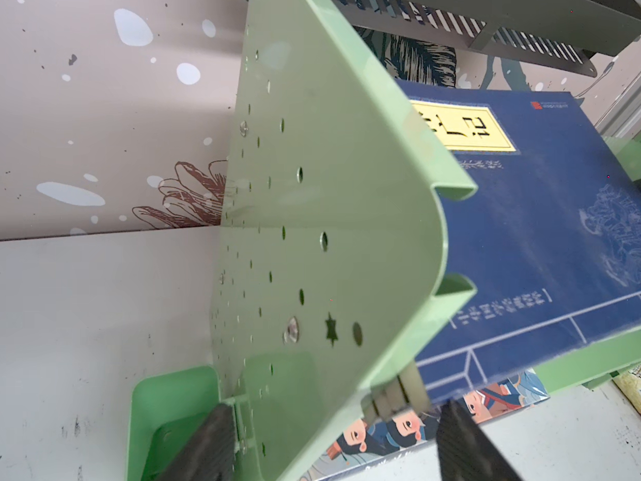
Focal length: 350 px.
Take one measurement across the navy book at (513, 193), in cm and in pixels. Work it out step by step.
True size ≈ 14.0 cm
Endpoints: (474, 90), (574, 349)
Size in pixels = √((574 − 474)² + (349 − 90)²) = 278 px
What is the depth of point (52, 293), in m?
0.381
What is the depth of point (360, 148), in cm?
8.9
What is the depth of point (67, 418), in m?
0.314
